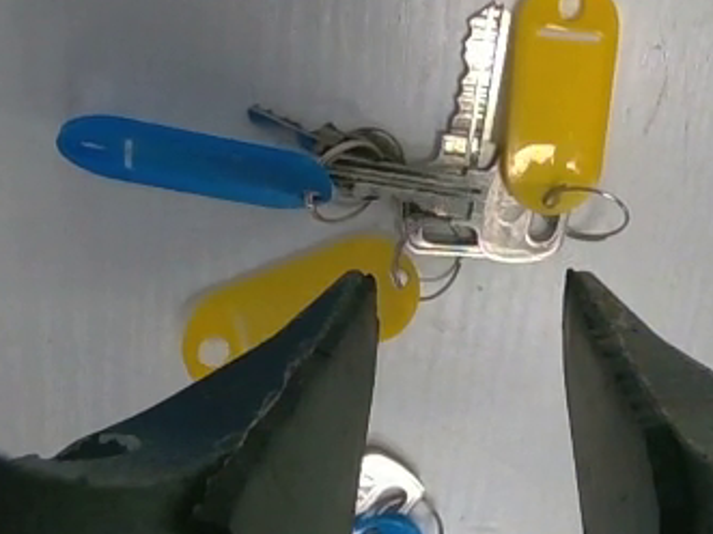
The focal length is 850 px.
Prompt: Taking max over x of the image's centre point and the yellow-tagged key at (565,35), which would be picked, the object or the centre? Answer in JSON.
Response: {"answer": "the object"}

Prompt: If you stood in front of the camera looking at it, would the yellow-tagged key at (565,35) be on your right? Answer in JSON.
Response: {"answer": "no"}

Prompt: Which side of the blue-tagged key at (115,147) would you tap to send it away from the middle of the picture, right or left? Answer in JSON.
Response: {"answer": "right"}

